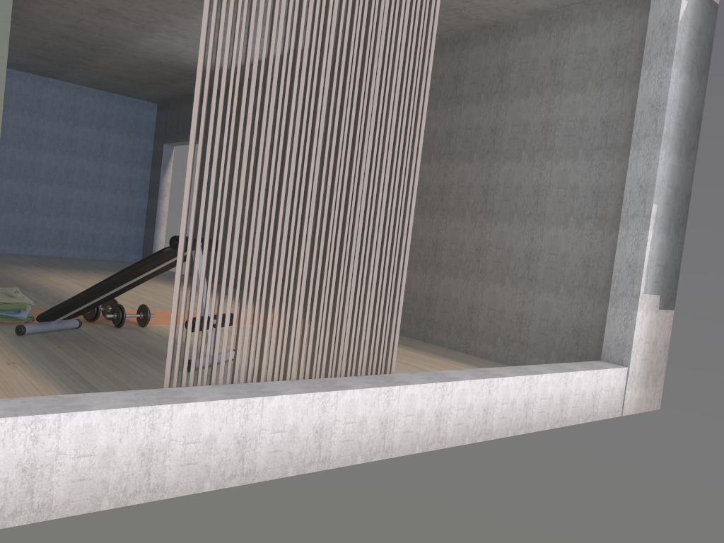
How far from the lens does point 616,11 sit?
4448mm

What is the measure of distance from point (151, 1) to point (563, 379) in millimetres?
4831

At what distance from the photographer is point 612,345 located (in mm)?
3988

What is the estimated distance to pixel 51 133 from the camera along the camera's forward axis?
9.84 metres

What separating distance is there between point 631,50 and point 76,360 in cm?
409

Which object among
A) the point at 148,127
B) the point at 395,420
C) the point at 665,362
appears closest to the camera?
the point at 395,420

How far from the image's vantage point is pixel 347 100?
101 inches

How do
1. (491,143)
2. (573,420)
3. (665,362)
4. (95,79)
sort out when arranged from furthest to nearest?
(95,79), (491,143), (665,362), (573,420)

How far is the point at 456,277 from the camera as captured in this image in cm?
544

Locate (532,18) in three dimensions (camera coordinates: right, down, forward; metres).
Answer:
(1.35, -2.02, 4.99)

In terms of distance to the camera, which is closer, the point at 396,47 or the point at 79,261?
the point at 396,47

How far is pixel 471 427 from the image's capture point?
297 cm

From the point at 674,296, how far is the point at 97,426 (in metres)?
3.70

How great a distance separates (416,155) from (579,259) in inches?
86.7

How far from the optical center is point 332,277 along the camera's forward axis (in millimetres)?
2608

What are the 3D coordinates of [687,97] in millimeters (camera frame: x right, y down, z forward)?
(2064, -1105, 3975)

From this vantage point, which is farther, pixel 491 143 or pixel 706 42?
pixel 491 143

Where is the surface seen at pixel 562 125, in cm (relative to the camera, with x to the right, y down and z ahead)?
(151, -110, 473)

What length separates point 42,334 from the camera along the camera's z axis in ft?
13.2

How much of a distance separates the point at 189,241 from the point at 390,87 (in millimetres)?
1129

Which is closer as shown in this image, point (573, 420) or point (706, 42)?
point (573, 420)

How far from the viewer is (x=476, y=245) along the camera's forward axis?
17.4 ft

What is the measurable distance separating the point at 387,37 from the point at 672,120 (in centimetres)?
219
